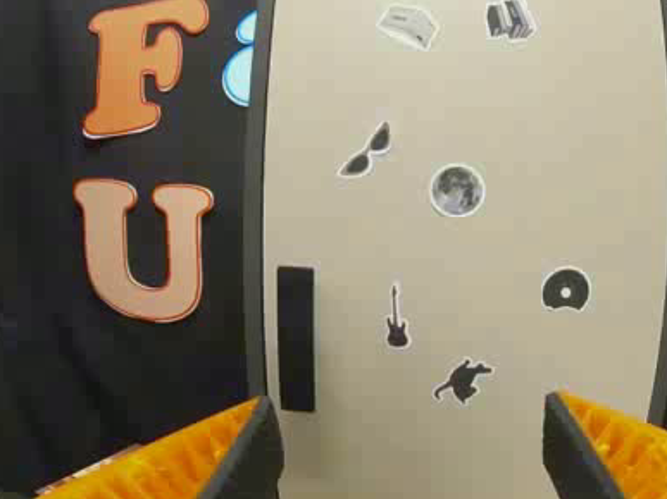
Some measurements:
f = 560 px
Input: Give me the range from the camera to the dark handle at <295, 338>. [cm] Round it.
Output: Seen from the camera, the dark handle at <295, 338> lies at a depth of 45 centimeters.
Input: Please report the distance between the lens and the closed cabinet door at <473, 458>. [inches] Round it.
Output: In this image, the depth of the closed cabinet door at <473, 458> is roughly 18 inches.
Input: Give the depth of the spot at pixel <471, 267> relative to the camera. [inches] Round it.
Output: Along the camera's viewing axis, the spot at pixel <471, 267> is 17 inches out.
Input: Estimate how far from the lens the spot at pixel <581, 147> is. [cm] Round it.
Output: The distance between the lens and the spot at pixel <581, 147> is 41 centimeters.
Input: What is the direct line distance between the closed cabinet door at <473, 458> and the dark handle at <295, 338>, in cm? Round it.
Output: The vector from the closed cabinet door at <473, 458> to the dark handle at <295, 338> has a length of 19 centimeters.
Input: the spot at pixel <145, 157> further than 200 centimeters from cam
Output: No
